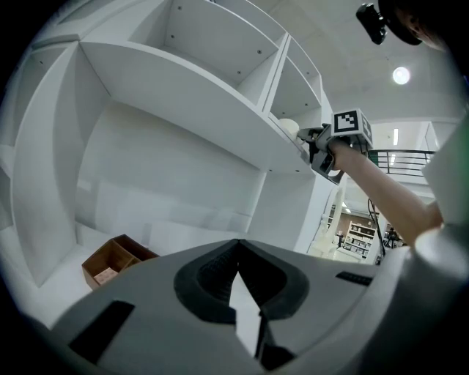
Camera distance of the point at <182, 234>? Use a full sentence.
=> In camera coordinates, the point at <182, 234> has a depth of 34.0 centimeters.
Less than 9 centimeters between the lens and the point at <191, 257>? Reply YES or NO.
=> YES.
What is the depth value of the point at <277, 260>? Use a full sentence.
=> The picture puts the point at <277, 260> at a depth of 6.2 centimeters.
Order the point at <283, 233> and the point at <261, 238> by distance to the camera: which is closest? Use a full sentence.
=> Weighing the point at <283, 233> against the point at <261, 238> for camera distance, the nearer is the point at <283, 233>.
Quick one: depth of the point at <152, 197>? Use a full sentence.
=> The point at <152, 197> lies at roughly 32.3 centimeters from the camera.
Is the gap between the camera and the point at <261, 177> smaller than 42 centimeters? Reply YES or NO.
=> NO.
